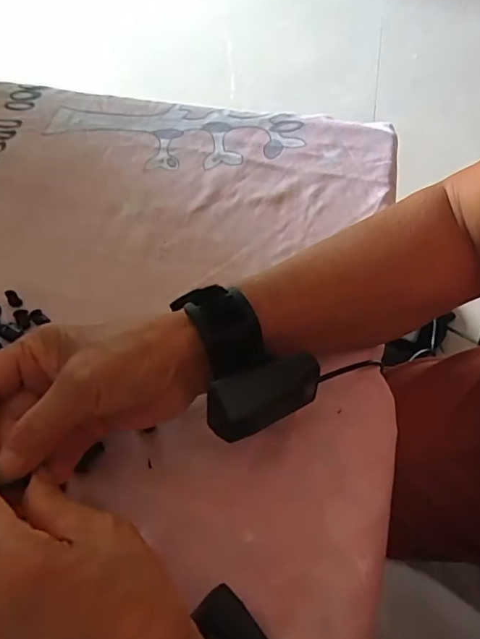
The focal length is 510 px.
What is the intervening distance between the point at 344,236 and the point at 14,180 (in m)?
0.29

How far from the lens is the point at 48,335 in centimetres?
29.8

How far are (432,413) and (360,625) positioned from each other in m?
0.15

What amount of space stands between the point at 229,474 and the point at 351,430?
85 mm

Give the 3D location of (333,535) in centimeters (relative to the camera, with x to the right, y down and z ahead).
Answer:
(6.0, 13.5, 30.4)

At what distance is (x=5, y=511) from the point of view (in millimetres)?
222

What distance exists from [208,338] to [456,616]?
2.061 ft

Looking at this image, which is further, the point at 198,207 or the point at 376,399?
the point at 198,207

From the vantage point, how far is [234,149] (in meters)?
0.47

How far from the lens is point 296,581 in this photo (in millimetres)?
291

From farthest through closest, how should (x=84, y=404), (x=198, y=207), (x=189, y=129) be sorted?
1. (x=189, y=129)
2. (x=198, y=207)
3. (x=84, y=404)

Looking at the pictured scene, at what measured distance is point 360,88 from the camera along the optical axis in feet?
4.45

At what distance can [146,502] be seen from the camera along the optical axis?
32.2cm

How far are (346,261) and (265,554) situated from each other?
18.9 cm

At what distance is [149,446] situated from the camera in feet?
1.12

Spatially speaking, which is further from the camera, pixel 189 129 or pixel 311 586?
pixel 189 129

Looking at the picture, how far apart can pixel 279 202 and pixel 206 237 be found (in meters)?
0.07

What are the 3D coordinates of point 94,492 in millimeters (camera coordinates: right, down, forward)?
(-87, 110, 327)

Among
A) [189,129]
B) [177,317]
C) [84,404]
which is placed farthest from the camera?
[189,129]

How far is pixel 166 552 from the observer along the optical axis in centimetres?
30.5

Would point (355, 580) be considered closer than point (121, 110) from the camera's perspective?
Yes

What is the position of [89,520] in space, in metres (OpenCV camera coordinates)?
(-0.066, 0.094, 0.240)

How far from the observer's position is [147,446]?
0.34 m
